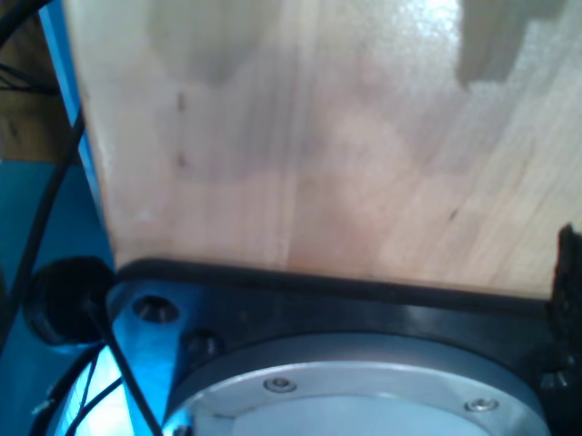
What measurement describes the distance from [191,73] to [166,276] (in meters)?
0.05

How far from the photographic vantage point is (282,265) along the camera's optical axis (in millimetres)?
136

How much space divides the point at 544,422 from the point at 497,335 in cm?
3.6

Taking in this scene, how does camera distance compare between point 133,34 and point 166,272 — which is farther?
point 166,272

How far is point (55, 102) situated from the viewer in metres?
1.12

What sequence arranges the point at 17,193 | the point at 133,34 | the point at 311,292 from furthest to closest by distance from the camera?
1. the point at 17,193
2. the point at 311,292
3. the point at 133,34

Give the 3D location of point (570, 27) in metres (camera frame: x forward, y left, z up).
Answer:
(0.092, -0.046, 0.032)

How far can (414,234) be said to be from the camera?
0.13 meters

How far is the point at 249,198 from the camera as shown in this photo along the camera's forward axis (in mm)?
121

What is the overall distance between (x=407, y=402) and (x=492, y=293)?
3.7cm

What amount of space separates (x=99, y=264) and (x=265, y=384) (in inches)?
2.20

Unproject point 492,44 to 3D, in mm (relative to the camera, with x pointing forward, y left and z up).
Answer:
(94, -34, 30)

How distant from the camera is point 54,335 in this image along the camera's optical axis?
0.14 meters

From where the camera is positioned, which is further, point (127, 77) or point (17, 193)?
point (17, 193)

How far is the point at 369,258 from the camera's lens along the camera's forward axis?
0.13m

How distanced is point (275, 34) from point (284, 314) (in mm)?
72

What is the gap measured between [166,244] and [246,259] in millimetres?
20

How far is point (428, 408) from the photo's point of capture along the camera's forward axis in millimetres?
149

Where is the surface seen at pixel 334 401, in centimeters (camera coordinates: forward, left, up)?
(14.8, -1.2, -4.8)

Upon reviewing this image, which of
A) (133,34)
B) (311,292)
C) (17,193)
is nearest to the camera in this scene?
(133,34)

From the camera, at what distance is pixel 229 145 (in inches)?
4.41

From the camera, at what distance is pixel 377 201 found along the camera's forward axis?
0.393 ft
